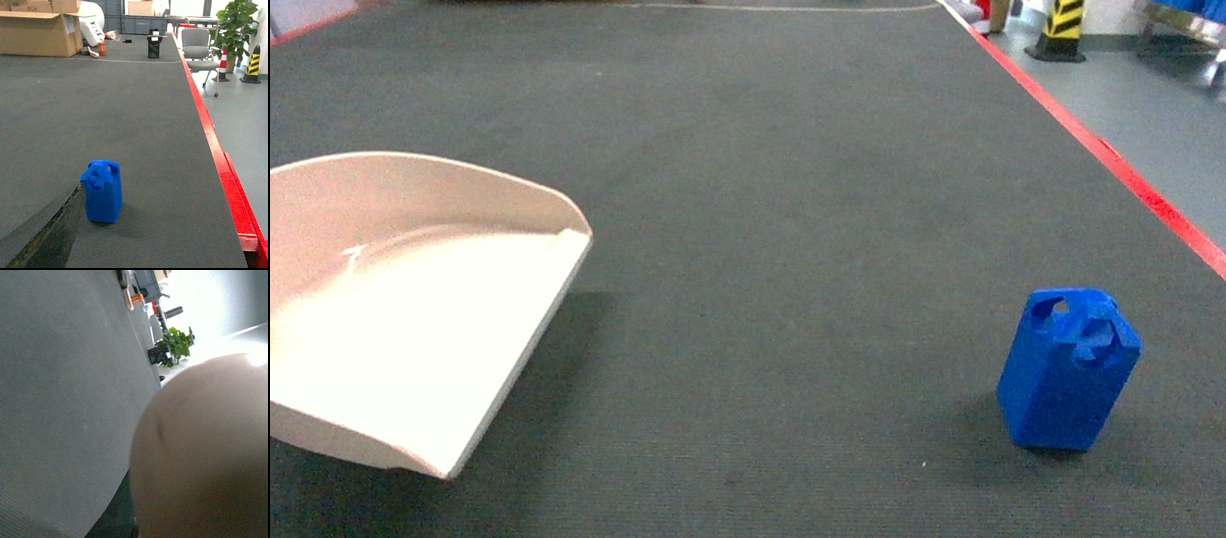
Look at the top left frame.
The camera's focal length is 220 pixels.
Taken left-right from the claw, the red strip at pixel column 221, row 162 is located 13 cm right.
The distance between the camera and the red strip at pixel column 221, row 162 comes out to 49 cm.
